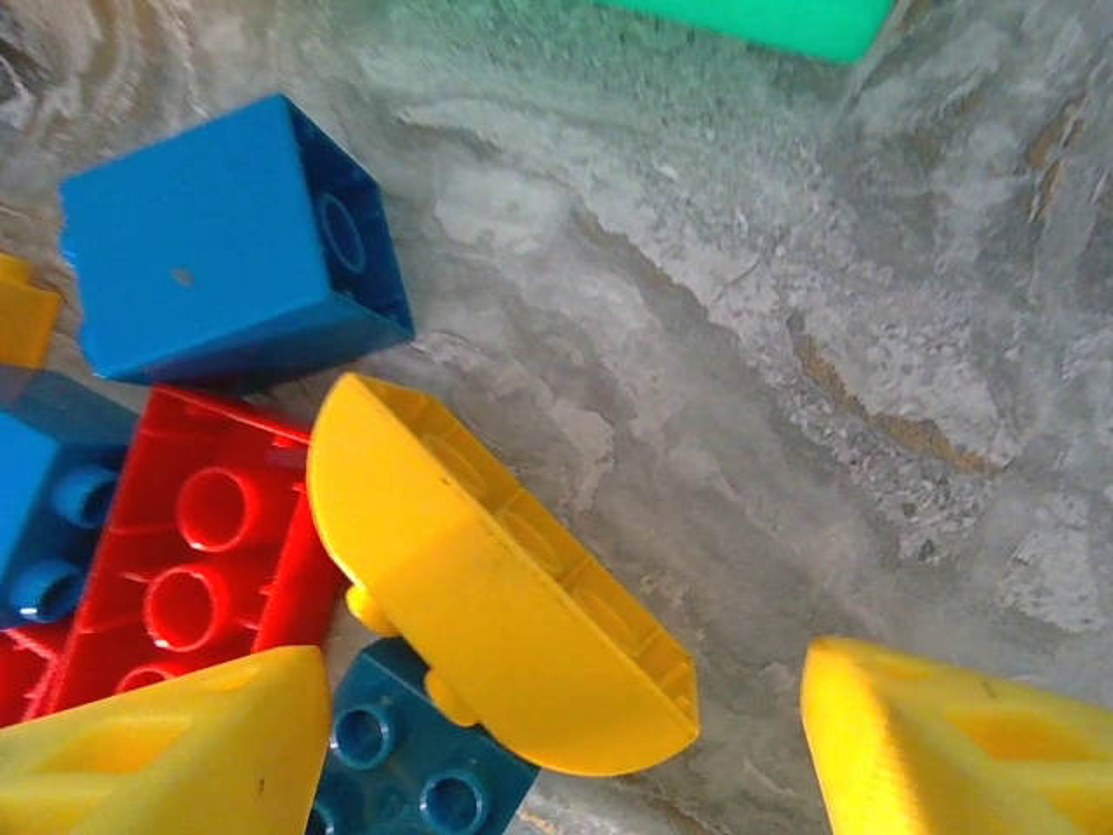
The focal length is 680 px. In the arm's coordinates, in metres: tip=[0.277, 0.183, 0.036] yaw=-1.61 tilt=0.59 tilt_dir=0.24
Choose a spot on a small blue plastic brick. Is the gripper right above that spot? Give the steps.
Small blue plastic brick: at (63, 435)
Going straight down, the gripper lands at: (566, 675)
Error right in the image ≈ -0.075 m
Error up in the image ≈ 0.035 m
Image right, in the arm's axes = (cos(yaw), sin(yaw)) = (cos(-1.61), sin(-1.61)) = (-0.039, -0.999)
Image up, in the arm's axes = (-sin(yaw), cos(yaw)) = (0.999, -0.039)
Move = error right × image right + error up × image up = -0.075 × (-0.039, -0.999) + 0.035 × (0.999, -0.039) = (0.038, 0.074) m
Goal = tip + move = (0.277, 0.183) + (0.038, 0.074) = (0.315, 0.257) m
Distance to move = √(0.038² + 0.074²) = 0.083 m
Lined up (within 0.02 m)? 0.083 ≥ 0.02, so no
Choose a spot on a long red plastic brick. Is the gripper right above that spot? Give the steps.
Long red plastic brick: at (214, 573)
Going straight down, the gripper lands at: (566, 675)
Error right in the image ≈ -0.057 m
Error up in the image ≈ 0.014 m
Image right, in the arm's axes = (cos(yaw), sin(yaw)) = (cos(-1.61), sin(-1.61)) = (-0.039, -0.999)
Image up, in the arm's axes = (-sin(yaw), cos(yaw)) = (0.999, -0.039)
Move = error right × image right + error up × image up = -0.057 × (-0.039, -0.999) + 0.014 × (0.999, -0.039) = (0.016, 0.056) m
Goal = tip + move = (0.277, 0.183) + (0.016, 0.056) = (0.293, 0.239) m
Distance to move = √(0.016² + 0.056²) = 0.058 m
Lined up (within 0.02 m)? 0.058 ≥ 0.02, so no
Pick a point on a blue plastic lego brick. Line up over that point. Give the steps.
Blue plastic lego brick: at (230, 251)
Going straight down, the gripper lands at: (566, 675)
Error right in the image ≈ -0.045 m
Error up in the image ≈ 0.059 m
Image right, in the arm's axes = (cos(yaw), sin(yaw)) = (cos(-1.61), sin(-1.61)) = (-0.039, -0.999)
Image up, in the arm's axes = (-sin(yaw), cos(yaw)) = (0.999, -0.039)
Move = error right × image right + error up × image up = -0.045 × (-0.039, -0.999) + 0.059 × (0.999, -0.039) = (0.061, 0.043) m
Goal = tip + move = (0.277, 0.183) + (0.061, 0.043) = (0.338, 0.226) m
Distance to move = √(0.061² + 0.043²) = 0.075 m
Lined up already (within 0.02 m)? 0.075 ≥ 0.02, so no
